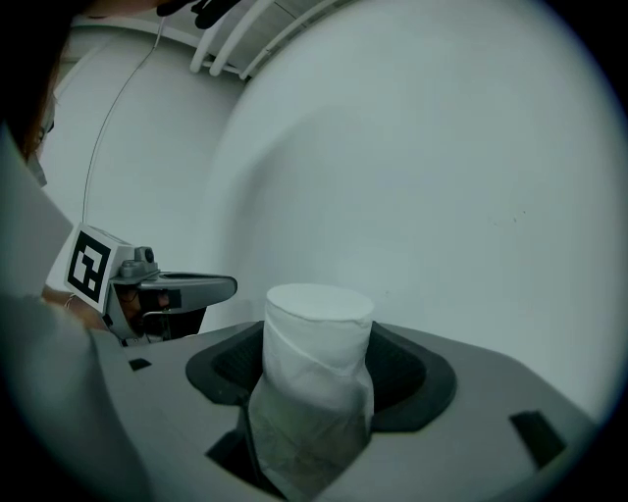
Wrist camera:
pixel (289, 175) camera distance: 6.9 inches.
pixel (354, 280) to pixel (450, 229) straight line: 2.9 inches.
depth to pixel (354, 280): 4.3 inches.
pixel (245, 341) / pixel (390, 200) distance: 4.8 inches.
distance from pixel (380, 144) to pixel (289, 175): 4.4 inches.
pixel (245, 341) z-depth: 2.4 inches.
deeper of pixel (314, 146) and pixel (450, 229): Pixel (314, 146).
